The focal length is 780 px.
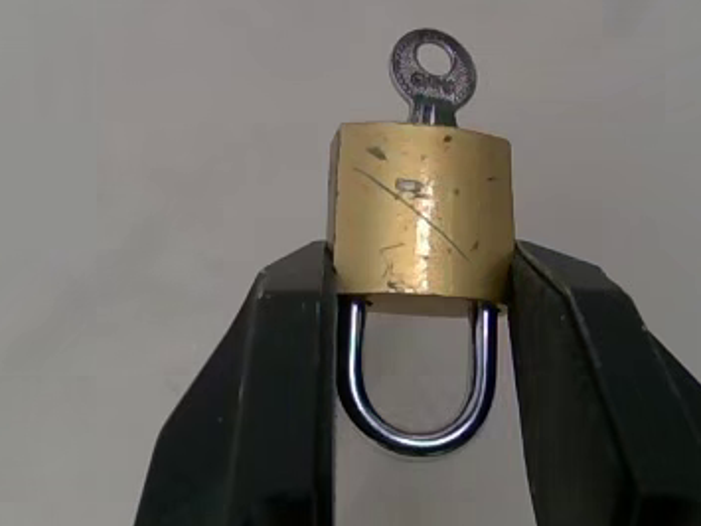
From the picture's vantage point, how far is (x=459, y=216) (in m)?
0.095

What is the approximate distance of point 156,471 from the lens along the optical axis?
65mm

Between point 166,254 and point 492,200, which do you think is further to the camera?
point 166,254

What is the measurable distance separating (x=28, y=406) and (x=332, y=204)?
86 millimetres

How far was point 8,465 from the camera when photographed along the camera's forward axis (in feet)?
0.475

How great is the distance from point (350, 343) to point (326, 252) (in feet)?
0.038

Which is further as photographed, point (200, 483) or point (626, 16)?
point (626, 16)

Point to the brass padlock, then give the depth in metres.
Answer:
(421, 208), 0.094 metres

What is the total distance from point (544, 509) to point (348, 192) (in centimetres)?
4.3

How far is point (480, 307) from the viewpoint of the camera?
0.314 feet

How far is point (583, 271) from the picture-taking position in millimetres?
85

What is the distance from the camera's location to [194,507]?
6.3 cm

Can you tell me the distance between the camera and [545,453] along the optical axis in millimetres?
81

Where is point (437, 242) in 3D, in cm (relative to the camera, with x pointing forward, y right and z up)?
(9.3, 1.0, 0.3)

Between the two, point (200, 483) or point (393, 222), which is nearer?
point (200, 483)

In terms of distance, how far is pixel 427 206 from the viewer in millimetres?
94

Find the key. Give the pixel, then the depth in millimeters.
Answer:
(429, 74), 102 millimeters

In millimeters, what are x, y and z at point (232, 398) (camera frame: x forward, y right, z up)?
(70, -11, -12)
